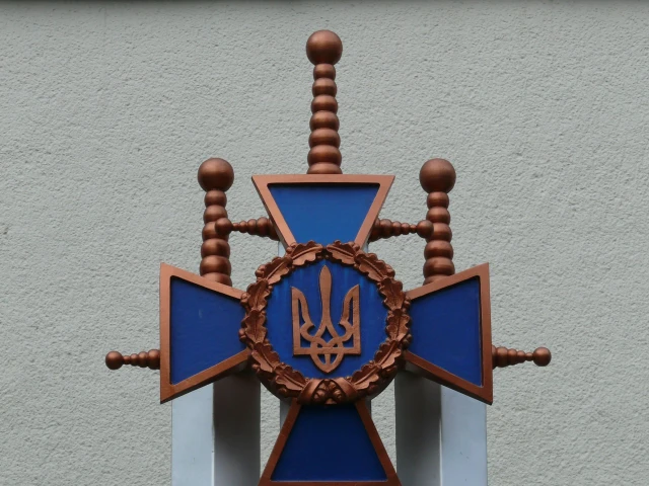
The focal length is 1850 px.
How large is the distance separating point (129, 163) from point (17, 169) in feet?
0.71

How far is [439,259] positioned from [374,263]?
6.3 inches

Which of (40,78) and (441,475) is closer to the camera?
(441,475)

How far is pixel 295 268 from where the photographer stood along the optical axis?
2500mm

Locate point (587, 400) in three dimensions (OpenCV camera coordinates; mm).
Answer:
(491, 294, 3454)

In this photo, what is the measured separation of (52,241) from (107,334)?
0.22m

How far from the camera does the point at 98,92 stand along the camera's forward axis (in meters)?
3.65

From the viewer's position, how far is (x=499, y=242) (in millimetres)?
3561

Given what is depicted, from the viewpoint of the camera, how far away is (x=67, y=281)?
3.51 metres

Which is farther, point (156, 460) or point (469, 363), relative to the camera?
point (156, 460)

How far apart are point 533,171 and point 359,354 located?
1.23 m

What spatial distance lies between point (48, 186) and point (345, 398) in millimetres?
1291

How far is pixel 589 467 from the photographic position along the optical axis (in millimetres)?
3411

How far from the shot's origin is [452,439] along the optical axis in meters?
2.61

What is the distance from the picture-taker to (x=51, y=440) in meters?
3.40

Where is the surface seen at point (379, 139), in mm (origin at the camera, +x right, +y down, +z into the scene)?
(108, -203, 3622)

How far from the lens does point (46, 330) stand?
347 cm

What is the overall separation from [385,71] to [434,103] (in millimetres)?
119

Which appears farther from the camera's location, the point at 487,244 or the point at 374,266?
the point at 487,244

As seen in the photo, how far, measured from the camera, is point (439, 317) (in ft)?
8.36

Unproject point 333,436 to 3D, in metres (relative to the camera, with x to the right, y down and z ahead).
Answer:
(0.01, 0.26, 2.48)
